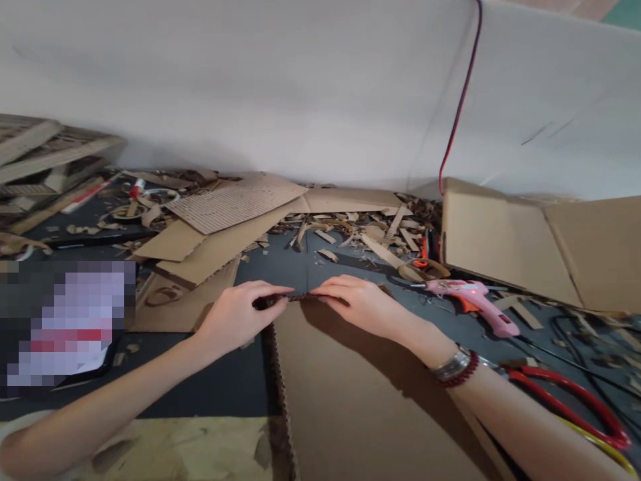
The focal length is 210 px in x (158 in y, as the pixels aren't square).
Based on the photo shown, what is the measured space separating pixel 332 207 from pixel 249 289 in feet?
1.038

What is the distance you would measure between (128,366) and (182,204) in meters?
0.339

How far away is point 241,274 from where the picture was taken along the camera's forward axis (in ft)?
1.058

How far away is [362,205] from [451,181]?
9.15 inches

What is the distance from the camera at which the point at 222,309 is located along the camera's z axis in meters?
0.223

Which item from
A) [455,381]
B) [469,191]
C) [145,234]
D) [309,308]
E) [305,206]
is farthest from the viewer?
[469,191]

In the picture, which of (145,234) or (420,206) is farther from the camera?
(420,206)

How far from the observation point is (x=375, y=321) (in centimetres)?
23.7

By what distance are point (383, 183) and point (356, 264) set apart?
1.128 ft

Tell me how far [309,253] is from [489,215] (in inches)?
16.36

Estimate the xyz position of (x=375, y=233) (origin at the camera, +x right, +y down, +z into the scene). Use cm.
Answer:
(11.2, -1.9, 44.3)

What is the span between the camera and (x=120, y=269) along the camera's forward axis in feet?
0.832

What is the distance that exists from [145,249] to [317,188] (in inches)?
15.59

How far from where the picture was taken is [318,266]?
14.18 inches

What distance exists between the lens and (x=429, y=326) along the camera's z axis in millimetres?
239

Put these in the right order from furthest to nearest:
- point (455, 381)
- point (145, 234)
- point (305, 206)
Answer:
point (305, 206), point (145, 234), point (455, 381)

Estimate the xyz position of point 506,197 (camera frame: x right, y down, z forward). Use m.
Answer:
(0.465, -0.144, 0.570)

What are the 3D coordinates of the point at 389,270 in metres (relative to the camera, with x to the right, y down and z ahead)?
(0.120, 0.072, 0.387)

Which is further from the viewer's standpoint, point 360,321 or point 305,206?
point 305,206

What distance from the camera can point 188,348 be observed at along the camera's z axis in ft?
0.642

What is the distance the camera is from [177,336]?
0.782 feet

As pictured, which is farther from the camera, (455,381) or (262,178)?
(262,178)

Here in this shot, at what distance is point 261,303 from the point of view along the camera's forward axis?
28.2 cm
